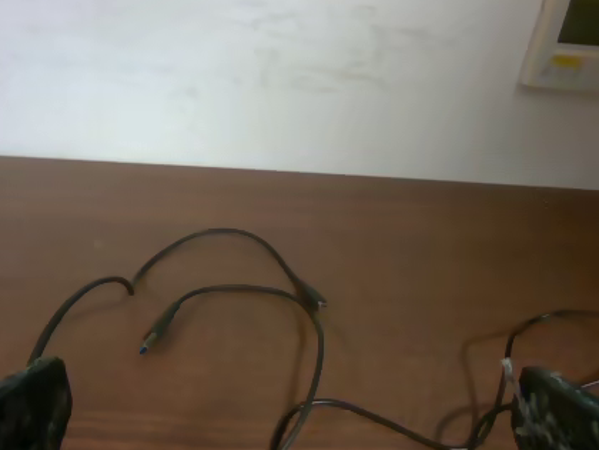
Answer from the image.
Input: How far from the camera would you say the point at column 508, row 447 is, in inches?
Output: 11.4
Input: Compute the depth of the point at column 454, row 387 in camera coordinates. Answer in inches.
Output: 12.9
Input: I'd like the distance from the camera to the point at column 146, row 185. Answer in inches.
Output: 22.0
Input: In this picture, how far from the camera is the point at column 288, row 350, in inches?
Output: 13.5
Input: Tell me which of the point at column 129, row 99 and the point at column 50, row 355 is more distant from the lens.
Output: point at column 129, row 99
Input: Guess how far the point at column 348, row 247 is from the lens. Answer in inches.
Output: 18.7
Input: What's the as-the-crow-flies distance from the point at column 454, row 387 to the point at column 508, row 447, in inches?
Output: 1.9
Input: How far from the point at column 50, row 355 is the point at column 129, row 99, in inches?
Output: 14.3
